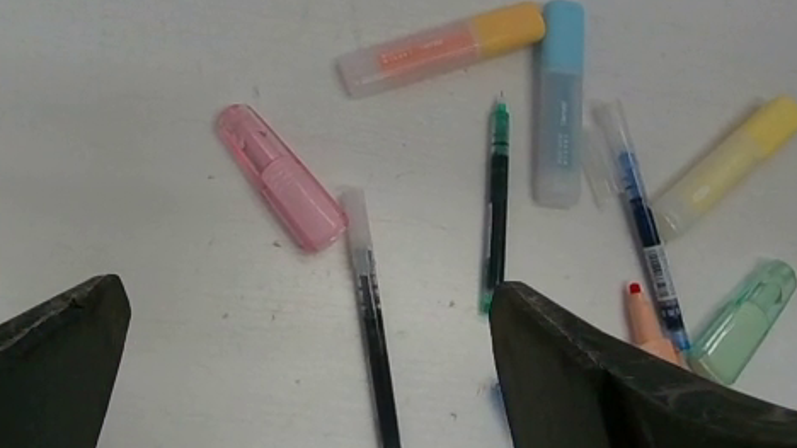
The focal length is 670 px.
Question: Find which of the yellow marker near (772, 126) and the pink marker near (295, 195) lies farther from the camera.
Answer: the yellow marker

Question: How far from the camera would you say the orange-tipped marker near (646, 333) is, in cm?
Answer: about 35.1 cm

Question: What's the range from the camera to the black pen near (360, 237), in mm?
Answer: about 338 mm

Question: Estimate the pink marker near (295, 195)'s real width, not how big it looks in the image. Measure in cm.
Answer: about 2.4 cm

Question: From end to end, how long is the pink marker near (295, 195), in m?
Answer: about 0.085 m

